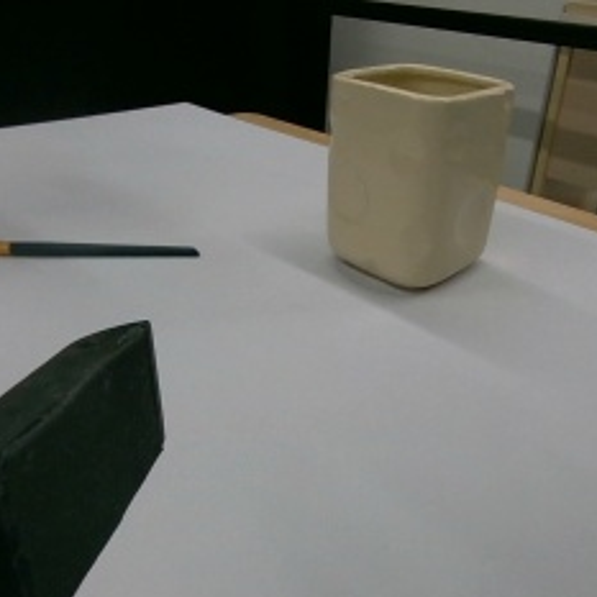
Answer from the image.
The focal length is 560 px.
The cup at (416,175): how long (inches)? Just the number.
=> 5.3
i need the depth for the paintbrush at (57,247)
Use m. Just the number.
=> 0.330
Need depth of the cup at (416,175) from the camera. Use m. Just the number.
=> 0.275
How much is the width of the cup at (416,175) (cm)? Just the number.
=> 9.5
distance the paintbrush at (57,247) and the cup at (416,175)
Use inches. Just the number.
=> 8.6
